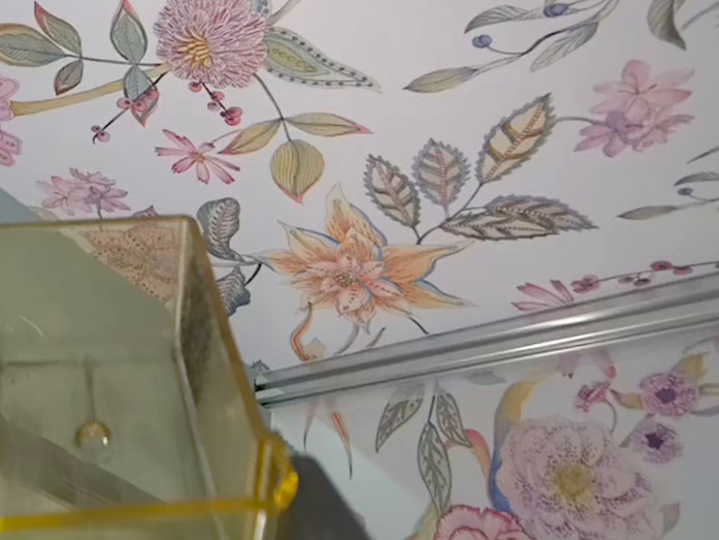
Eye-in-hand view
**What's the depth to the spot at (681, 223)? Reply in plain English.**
The range from the camera to the spot at (681, 223) is 72.9 centimeters.

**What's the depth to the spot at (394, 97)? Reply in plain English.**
The range from the camera to the spot at (394, 97) is 58.9 centimeters.

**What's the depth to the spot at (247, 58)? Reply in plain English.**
The range from the camera to the spot at (247, 58) is 54.2 centimeters.

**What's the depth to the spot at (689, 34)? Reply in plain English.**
The range from the camera to the spot at (689, 34) is 54.8 centimeters.

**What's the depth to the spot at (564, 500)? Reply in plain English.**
The range from the camera to the spot at (564, 500) is 81.7 centimeters.

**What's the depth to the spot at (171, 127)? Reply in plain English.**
The range from the camera to the spot at (171, 127) is 60.5 centimeters.

